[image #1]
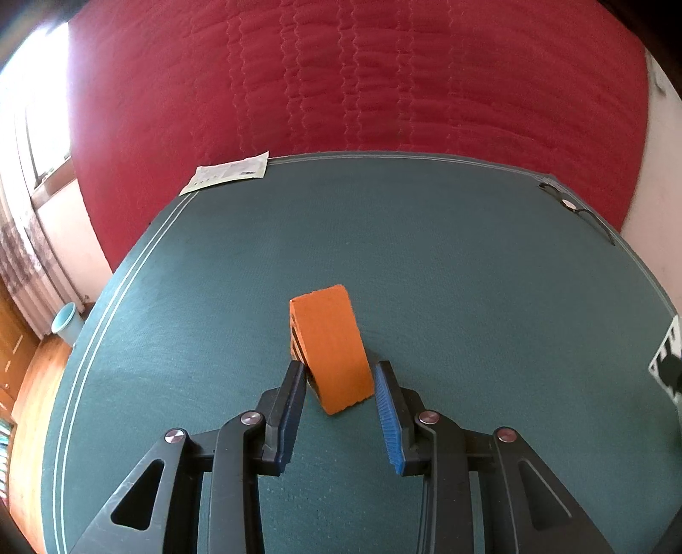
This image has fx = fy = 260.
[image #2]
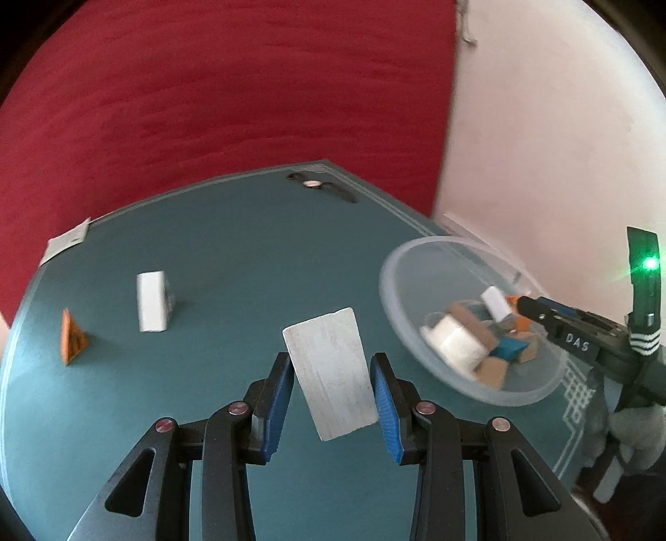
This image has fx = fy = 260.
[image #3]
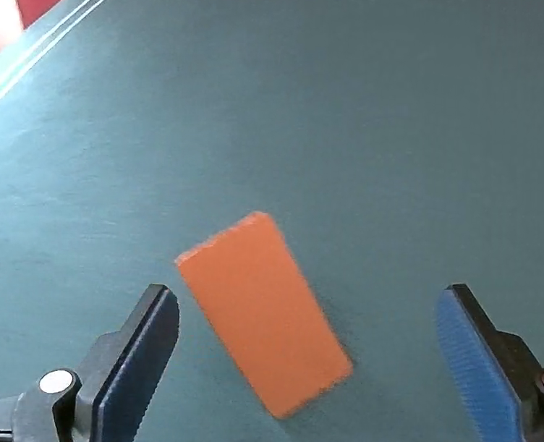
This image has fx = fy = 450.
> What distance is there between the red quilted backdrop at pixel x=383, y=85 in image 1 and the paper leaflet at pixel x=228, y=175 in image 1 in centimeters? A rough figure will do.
31 centimeters
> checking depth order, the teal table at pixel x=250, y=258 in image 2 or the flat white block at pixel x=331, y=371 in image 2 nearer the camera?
the flat white block
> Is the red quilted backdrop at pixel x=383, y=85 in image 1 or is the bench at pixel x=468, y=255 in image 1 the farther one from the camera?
the red quilted backdrop
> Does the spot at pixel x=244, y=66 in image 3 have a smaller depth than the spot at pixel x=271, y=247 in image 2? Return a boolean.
true
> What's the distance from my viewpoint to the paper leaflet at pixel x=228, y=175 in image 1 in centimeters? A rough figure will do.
35 centimeters
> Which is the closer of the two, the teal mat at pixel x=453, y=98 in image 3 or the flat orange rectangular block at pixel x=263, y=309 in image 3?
the flat orange rectangular block
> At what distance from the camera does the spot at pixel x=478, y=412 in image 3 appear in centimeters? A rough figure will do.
8 centimeters
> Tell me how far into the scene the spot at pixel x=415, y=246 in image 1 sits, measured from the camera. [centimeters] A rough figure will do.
22 centimeters
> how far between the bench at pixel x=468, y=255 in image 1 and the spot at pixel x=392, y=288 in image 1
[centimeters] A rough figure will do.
8 centimeters
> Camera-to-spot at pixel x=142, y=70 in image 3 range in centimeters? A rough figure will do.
23 centimeters
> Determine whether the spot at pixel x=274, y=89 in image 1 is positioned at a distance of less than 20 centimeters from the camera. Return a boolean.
false
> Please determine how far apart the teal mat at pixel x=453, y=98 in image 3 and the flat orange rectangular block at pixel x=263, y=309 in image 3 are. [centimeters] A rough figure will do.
15 centimeters
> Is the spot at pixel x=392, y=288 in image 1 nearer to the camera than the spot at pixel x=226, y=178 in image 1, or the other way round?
the spot at pixel x=392, y=288 in image 1
